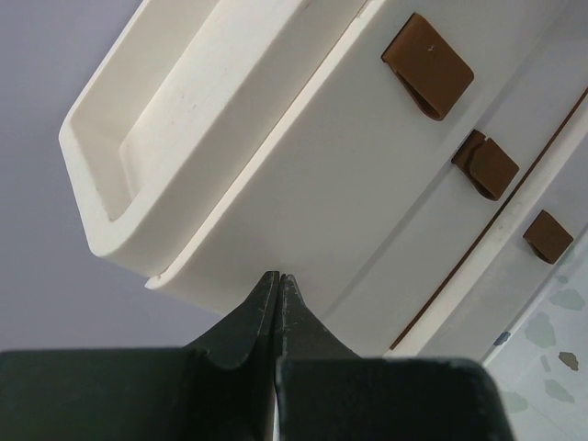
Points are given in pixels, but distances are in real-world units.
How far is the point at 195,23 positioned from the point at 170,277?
207 millimetres

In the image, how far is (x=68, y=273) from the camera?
0.973 feet

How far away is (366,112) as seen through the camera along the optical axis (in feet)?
0.444

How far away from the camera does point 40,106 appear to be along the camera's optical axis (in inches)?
9.75

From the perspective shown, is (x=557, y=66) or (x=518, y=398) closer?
(x=557, y=66)

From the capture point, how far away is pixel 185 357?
0.035 metres

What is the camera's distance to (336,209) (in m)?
0.148

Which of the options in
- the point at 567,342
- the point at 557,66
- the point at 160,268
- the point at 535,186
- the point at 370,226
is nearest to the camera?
the point at 160,268

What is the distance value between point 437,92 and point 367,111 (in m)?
0.029

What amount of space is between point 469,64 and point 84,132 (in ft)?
0.772

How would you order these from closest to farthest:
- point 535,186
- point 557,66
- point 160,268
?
point 160,268 < point 557,66 < point 535,186

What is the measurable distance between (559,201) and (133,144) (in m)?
0.280

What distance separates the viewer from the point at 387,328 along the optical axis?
207 millimetres

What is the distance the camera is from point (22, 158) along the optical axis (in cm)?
25.3

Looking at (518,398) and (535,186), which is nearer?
(535,186)

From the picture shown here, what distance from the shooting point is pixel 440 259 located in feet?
0.656

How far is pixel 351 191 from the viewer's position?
14.8 cm

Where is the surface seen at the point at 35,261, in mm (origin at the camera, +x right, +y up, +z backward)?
(-210, -30, -280)

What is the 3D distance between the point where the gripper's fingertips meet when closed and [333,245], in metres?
0.028

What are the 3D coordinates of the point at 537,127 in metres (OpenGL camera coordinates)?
(0.132, 0.053, -0.196)

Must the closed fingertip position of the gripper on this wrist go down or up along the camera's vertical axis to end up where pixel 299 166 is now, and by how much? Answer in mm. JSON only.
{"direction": "up", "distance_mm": 45}

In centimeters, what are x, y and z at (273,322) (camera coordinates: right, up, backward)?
(-0.7, -2.6, -9.5)

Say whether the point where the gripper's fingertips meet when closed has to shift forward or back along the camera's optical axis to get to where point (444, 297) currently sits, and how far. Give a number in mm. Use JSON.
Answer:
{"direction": "forward", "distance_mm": 66}

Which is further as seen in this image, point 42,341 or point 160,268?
point 42,341

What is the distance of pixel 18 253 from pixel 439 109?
1.017 feet

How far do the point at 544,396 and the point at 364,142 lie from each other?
0.216 metres

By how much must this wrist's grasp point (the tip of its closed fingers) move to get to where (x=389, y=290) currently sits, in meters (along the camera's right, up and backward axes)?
(0.056, -0.012, -0.044)
